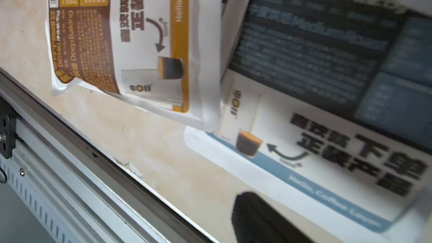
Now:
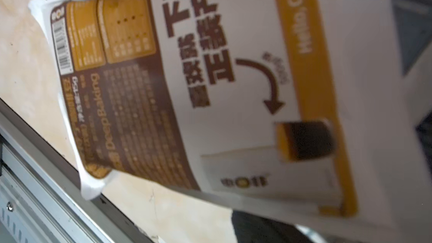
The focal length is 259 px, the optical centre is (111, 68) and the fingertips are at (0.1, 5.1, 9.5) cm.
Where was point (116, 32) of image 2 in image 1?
out of view
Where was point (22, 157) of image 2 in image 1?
[32, 126]
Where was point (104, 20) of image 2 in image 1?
out of view
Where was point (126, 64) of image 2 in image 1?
[90, 9]
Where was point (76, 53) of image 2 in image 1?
out of view
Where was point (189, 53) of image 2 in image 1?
[124, 9]
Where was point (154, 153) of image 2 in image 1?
[97, 66]
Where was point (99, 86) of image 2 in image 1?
[72, 19]
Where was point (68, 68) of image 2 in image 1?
[55, 4]
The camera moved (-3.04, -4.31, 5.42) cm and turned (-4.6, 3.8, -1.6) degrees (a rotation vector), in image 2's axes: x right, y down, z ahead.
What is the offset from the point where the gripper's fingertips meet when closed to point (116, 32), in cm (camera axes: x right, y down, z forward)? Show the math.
Same point in image 1: out of view, so can't triangulate
Estimated depth ≈ 9.4 cm
Right of the camera = (x - centre x) · depth / focal length = (116 - 111) · 9.4 / 259 = 0.2 cm
Down from the camera = (y - centre y) · depth / focal length = (32 - 68) · 9.4 / 259 = -1.3 cm
From the fingertips = (right, down, depth) - fingertips = (0.2, -1.3, 9.4) - (0.1, 5.1, 9.5) = (0.1, -6.4, -0.1) cm
Between the fingers? no
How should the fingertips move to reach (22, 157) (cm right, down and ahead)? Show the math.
Same point in image 1: (32, 126)
Lens distortion: small
With the camera's turn undone = (32, 126) rotated by (4.6, -3.8, 1.6) degrees = (13, 103)
Disparity in y = 103 - 157 = -54 px
Pixels from centre = 103 - 68 = 35 px
Depth = (focal length · move down - pixels from centre · move ahead) / disparity = (259 · (-4.31) - 35 · 5.42) / (-54) = (-1116.29 - 189.7) / (-54) = -1305.99 / (-54) = 24.2 cm
Right of the camera ≈ -8.4 cm
Down from the camera ≈ 7.8 cm
From the fingertips = (right, down, depth) - fingertips = (-8.4, 7.8, 24.2) - (0.1, 5.1, 9.5) = (-8.5, 2.7, 14.7) cm
Between the fingers? no
